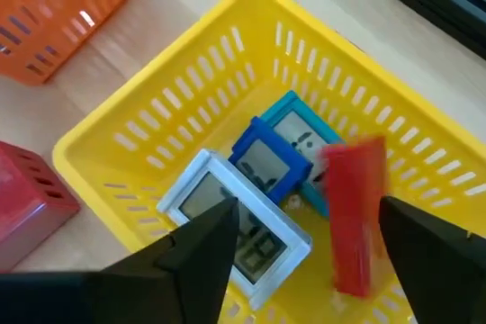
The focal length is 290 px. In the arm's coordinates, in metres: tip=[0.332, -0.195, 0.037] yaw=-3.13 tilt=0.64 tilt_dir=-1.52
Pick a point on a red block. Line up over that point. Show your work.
Red block: pixel (355, 176)
Spot straight below the gripper: (307, 220)
Offset right in the image ≈ 0.017 m
Offset up in the image ≈ 0.014 m
Image right, in the arm's axes = (cos(yaw), sin(yaw)) = (cos(-3.13), sin(-3.13)) = (-1.000, -0.012)
Image up, in the arm's axes = (-sin(yaw), cos(yaw)) = (0.012, -1.000)
Move = offset right · image right + offset up · image up = 0.017 · (-1.000, -0.012) + 0.014 · (0.012, -1.000) = (-0.017, -0.014) m
Target = tip + move = (0.332, -0.195) + (-0.017, -0.014) = (0.315, -0.209) m
Length of the move = √((-0.017)² + (-0.014)²) = 0.022 m
Lined up before moving (within 0.02 m)? 0.022 ≥ 0.02, so no
